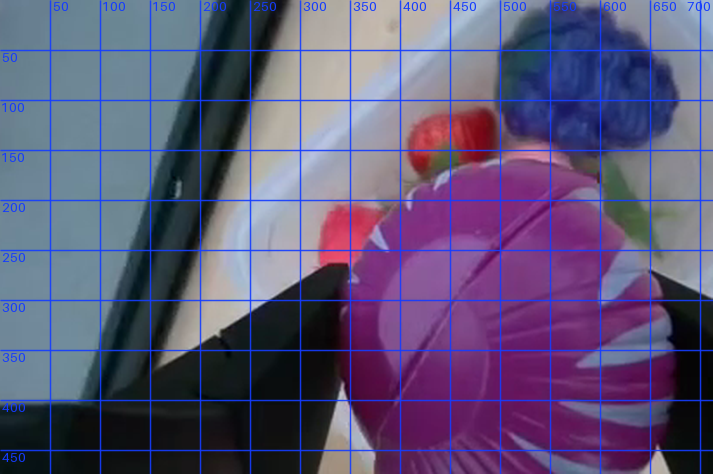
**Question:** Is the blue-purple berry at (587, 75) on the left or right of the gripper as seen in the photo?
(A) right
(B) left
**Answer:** (A)

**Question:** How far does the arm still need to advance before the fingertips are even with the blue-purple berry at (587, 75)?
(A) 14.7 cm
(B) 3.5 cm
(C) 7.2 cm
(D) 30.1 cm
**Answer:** (C)

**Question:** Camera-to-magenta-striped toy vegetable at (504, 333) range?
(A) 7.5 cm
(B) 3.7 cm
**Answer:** (A)

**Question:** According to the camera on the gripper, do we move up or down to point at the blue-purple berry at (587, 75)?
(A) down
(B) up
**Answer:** (B)

